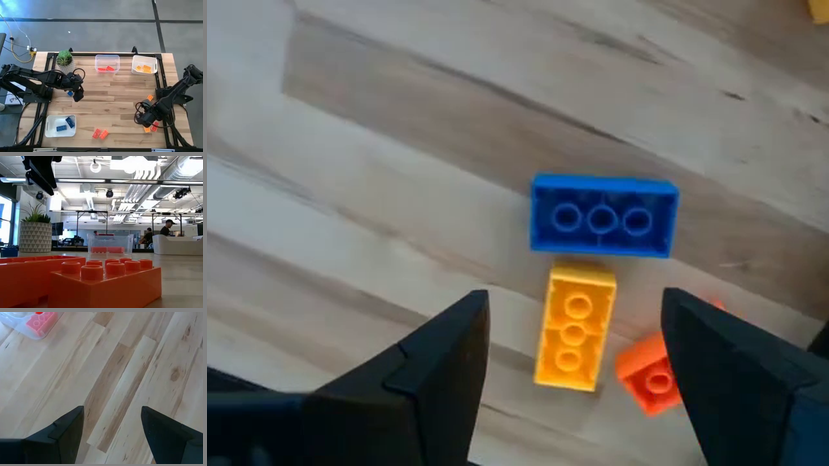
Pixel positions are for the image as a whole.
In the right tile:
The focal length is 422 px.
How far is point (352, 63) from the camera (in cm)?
19.7
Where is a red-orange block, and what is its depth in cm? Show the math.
Location: (651, 373)
Edges: (636, 342), (657, 414)
Apparent size = sqrt((657 - 636)^2 + (414 - 342)^2) = 75 px
True size: about 4.0 cm
Depth = focal length * true size / apparent size = 422 * 4.0 / 75 = 22.5 cm
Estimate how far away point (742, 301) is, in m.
0.222
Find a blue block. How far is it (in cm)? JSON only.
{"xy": [604, 218], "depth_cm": 18.7}
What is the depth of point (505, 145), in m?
0.204
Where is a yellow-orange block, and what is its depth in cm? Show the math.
Location: (574, 326)
Edges: (566, 387), (585, 262)
Apparent size = sqrt((585 - 566)^2 + (387 - 262)^2) = 126 px
True size: about 6.7 cm
Depth = focal length * true size / apparent size = 422 * 6.7 / 126 = 22.4 cm
